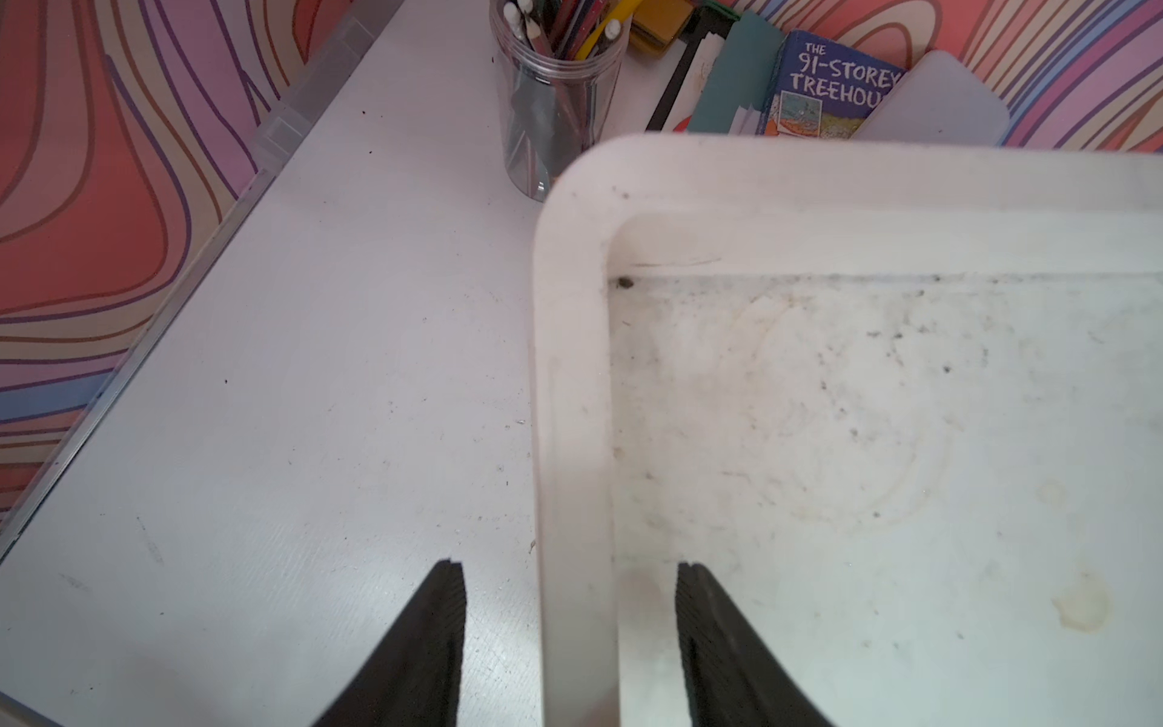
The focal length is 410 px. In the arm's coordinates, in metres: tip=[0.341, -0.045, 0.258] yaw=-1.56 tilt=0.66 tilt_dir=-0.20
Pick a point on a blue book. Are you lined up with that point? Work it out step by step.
Blue book: at (830, 88)
Going straight down, the gripper lands at: (583, 587)
Error right in the image ~ 0.253 m
Error up in the image ~ 0.317 m
Image right, in the arm's axes = (cos(yaw), sin(yaw)) = (cos(-1.56), sin(-1.56)) = (0.011, -1.000)
Image up, in the arm's axes = (-sin(yaw), cos(yaw)) = (1.000, 0.011)
Move = error right * image right + error up * image up = 0.253 * (0.011, -1.000) + 0.317 * (1.000, 0.011) = (0.320, -0.250) m
Goal = tip + move = (0.341, -0.045) + (0.320, -0.250) = (0.661, -0.295) m
Distance to move = sqrt(0.320**2 + (-0.250)**2) = 0.406 m
Lined up (within 0.02 m)? 0.406 >= 0.02, so no
